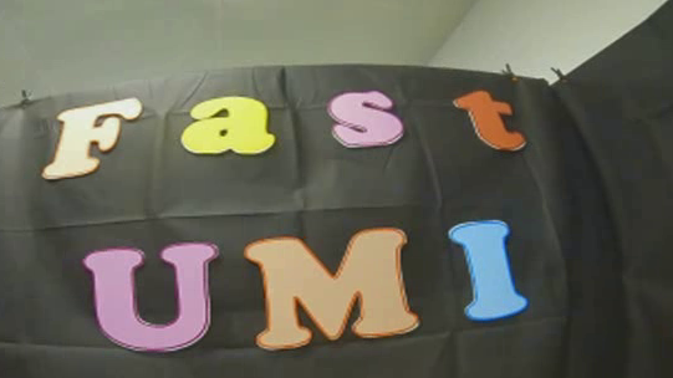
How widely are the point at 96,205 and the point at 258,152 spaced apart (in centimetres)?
47.7

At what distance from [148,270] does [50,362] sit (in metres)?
0.391

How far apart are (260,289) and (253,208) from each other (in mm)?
237

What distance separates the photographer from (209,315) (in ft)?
2.792

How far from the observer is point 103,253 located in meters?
0.862

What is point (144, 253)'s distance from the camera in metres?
0.886

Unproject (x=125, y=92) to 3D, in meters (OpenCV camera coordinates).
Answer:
(-0.663, -0.387, 1.122)

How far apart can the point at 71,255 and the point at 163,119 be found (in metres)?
0.521

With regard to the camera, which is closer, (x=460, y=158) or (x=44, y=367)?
(x=44, y=367)

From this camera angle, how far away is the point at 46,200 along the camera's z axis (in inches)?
35.23

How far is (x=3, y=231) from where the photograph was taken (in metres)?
0.819

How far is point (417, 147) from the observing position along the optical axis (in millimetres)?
1144

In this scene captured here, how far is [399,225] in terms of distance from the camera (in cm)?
102.6

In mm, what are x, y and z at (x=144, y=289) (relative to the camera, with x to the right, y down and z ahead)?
(-463, 269, 843)

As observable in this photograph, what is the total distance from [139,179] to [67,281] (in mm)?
371

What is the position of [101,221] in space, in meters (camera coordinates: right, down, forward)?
(-0.613, 0.081, 0.899)

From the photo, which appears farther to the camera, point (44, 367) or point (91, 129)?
point (91, 129)

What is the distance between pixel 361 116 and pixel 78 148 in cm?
85.3

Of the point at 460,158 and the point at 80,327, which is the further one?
the point at 460,158

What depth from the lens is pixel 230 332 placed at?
84.3cm

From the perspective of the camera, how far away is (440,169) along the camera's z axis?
1.122 metres
